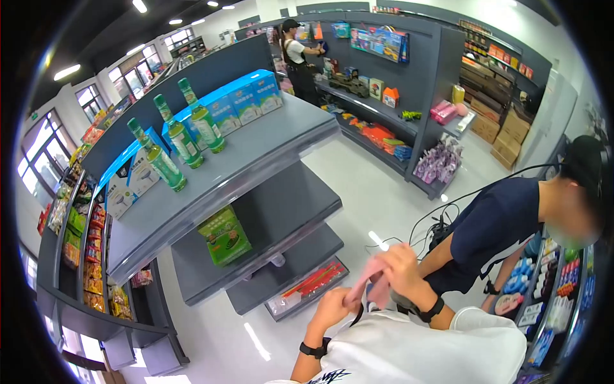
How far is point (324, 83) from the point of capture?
99.37 inches

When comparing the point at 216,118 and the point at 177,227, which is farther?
the point at 216,118

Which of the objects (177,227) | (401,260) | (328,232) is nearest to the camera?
(177,227)

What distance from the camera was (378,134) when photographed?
2272mm

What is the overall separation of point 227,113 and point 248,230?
1.327 feet

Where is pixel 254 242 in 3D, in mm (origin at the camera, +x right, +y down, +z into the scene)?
(-202, 153, 621)

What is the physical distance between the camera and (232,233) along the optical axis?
59.8cm

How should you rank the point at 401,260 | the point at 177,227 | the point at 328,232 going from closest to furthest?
the point at 177,227, the point at 401,260, the point at 328,232

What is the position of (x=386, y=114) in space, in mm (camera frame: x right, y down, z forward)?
(794, -909, 1934)

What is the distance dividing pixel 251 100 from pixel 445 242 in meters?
0.68

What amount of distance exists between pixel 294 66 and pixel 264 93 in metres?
2.30

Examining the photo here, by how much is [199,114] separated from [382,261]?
511 millimetres

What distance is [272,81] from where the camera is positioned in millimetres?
417

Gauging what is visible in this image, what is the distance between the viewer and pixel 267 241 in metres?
0.62

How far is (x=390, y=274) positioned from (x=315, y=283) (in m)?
1.13

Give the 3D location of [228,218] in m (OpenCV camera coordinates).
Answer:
(-0.296, 0.074, 0.626)

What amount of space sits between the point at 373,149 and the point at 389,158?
11.75 inches

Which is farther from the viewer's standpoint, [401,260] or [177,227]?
[401,260]

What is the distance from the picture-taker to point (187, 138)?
13.39 inches

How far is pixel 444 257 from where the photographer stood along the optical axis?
1.670 feet

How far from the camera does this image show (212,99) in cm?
37.7

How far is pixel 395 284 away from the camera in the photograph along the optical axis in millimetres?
388
